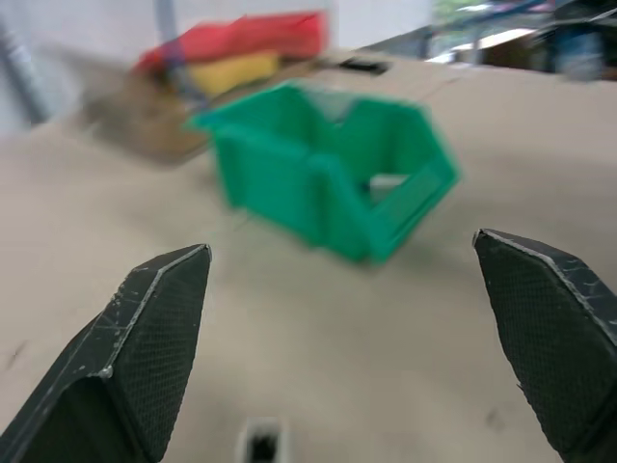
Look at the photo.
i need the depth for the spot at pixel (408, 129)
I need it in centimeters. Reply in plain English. Seen from the camera, the spot at pixel (408, 129) lies at a depth of 29.1 cm.
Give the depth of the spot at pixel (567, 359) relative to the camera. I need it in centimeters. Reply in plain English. The photo places the spot at pixel (567, 359) at a depth of 6.5 cm.
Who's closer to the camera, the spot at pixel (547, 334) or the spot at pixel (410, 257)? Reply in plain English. Between the spot at pixel (410, 257) and the spot at pixel (547, 334), the nearer to the camera turns out to be the spot at pixel (547, 334).
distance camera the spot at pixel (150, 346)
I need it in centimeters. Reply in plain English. In this image, the depth of the spot at pixel (150, 346) is roughly 6.6 cm.
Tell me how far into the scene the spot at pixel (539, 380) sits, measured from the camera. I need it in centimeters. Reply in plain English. The distance between the lens and the spot at pixel (539, 380) is 7.3 cm.
